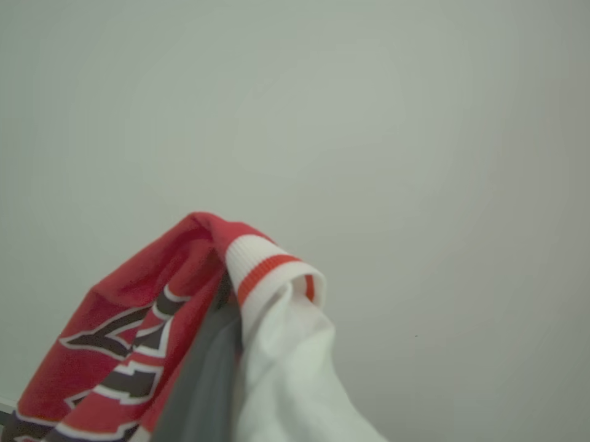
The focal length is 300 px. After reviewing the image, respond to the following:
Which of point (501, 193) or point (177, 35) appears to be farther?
point (501, 193)

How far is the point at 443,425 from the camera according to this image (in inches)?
30.28

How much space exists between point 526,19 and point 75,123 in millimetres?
851

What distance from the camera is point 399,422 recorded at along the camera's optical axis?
2.536 ft

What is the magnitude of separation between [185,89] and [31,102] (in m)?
0.262

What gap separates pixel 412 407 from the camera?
30.30 inches

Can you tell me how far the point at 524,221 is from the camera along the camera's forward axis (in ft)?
2.258

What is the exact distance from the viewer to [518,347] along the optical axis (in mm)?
663

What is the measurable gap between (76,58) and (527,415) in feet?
3.777

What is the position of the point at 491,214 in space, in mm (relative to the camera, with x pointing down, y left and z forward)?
(-13, -416, 687)

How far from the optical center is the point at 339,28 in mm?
529

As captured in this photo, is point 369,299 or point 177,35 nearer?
point 177,35

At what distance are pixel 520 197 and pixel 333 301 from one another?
46.0 centimetres

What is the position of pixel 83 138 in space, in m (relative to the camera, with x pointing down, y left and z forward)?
(-0.144, 0.368, 0.474)

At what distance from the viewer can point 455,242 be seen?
68.7 cm

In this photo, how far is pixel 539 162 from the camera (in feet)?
2.144

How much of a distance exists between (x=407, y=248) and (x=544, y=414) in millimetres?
486

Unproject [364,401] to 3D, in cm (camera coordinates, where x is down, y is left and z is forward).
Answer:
(43.2, -16.3, 73.0)

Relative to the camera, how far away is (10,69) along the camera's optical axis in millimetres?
423

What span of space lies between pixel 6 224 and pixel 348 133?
65.4 centimetres
